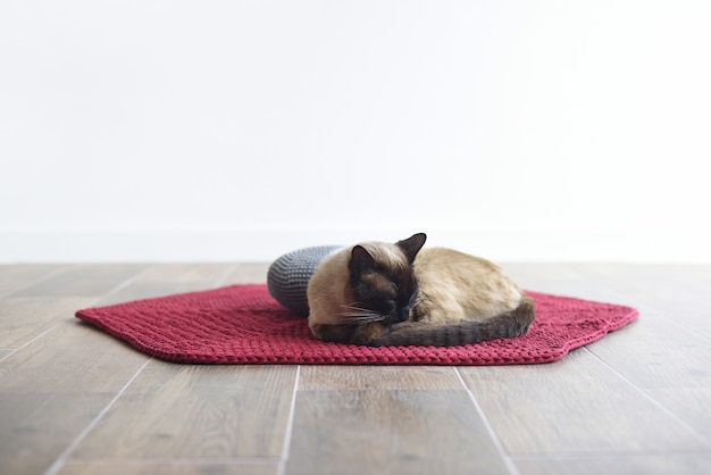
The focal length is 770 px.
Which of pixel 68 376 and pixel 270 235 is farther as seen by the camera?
pixel 270 235

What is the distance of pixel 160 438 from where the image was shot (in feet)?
4.91

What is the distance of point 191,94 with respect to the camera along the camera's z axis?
12.5 feet

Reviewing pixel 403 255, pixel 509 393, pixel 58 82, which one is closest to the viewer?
pixel 509 393

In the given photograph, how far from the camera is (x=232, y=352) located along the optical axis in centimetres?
203

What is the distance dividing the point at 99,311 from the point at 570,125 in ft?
8.07

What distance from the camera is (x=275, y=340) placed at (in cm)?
219

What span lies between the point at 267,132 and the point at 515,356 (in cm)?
217

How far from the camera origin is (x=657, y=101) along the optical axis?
3883 mm

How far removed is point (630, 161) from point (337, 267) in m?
2.32

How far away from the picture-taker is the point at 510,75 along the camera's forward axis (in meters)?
3.84

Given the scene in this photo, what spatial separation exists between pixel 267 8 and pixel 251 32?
139 millimetres

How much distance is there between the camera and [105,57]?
3787 millimetres

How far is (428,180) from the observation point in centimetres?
388

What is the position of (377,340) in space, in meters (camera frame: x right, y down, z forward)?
(0.06, 0.28, 2.09)

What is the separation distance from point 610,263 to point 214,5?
236cm

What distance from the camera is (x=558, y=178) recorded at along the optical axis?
3908 mm

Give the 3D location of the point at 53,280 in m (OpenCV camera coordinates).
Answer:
(-1.30, 0.18, 3.34)

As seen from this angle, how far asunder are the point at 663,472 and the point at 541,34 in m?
2.84

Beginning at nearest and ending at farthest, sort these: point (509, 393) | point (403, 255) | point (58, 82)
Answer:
1. point (509, 393)
2. point (403, 255)
3. point (58, 82)

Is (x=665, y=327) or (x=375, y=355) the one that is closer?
(x=375, y=355)

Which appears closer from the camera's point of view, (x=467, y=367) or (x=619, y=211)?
(x=467, y=367)

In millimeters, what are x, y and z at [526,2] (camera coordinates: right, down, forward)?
(837, -1149, 3795)
